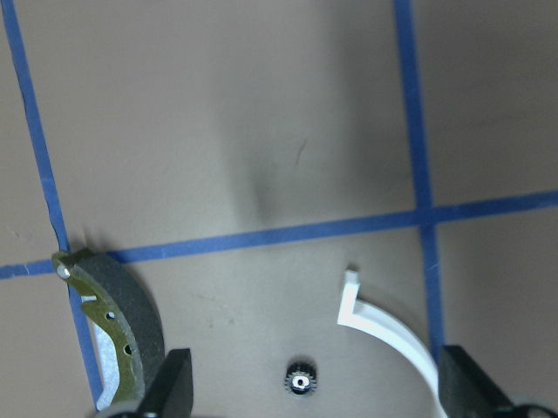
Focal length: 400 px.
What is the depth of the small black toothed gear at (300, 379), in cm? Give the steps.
Real size ≈ 2.4 cm
Edges: (300, 361), (300, 395)
Size in the image = 395 - 361 = 34 px
Depth = focal length × real size / size in the image = 400 × 2.4 / 34 = 28.2 cm
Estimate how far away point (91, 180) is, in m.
0.27
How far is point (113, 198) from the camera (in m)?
0.27
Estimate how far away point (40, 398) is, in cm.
30.0
